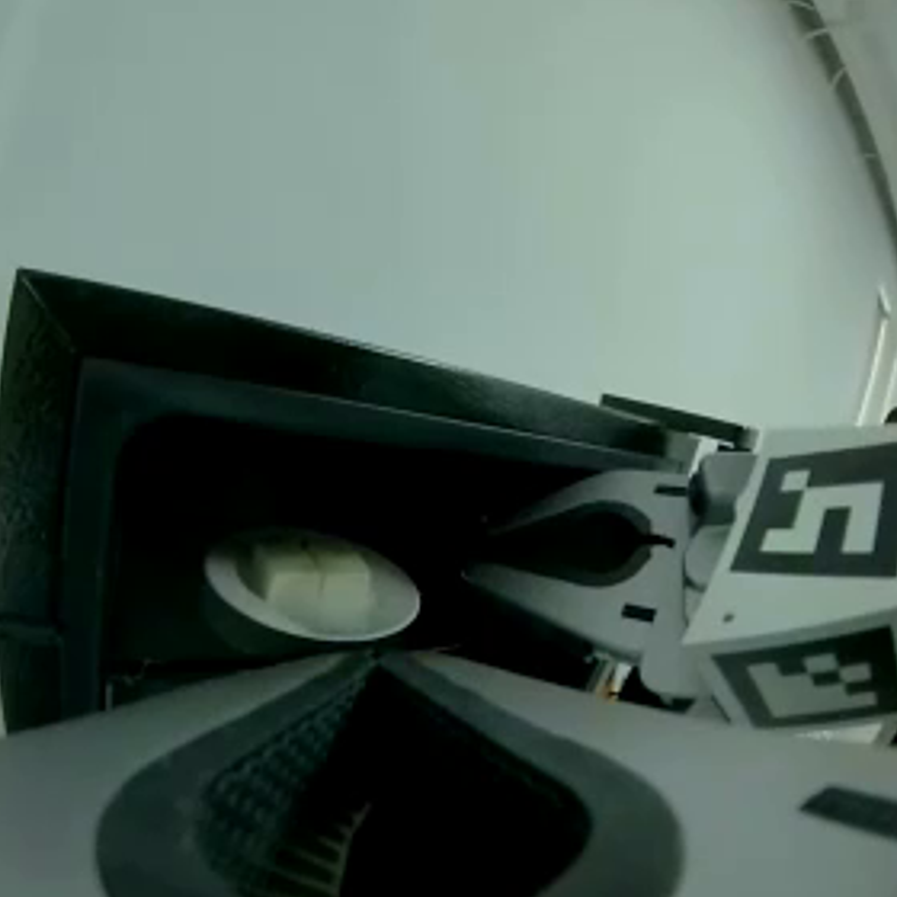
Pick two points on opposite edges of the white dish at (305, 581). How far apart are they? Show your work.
Actual span ≈ 14.0 cm
Opposite edges: (205, 560), (416, 613)
Span in the image = √((416 − 205)² + (613 − 560)²) = 218 px
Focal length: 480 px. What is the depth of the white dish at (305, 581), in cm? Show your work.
Depth = focal length × actual span / span in the image = 480 × 14.0 / 218 = 30.8 cm
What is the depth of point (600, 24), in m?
0.74
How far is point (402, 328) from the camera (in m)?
0.70
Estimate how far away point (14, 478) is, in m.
0.12
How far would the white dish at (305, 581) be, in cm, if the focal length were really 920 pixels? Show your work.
Depth = focal length × actual span / span in the image = 920 × 14.0 / 218 = 59.1 cm
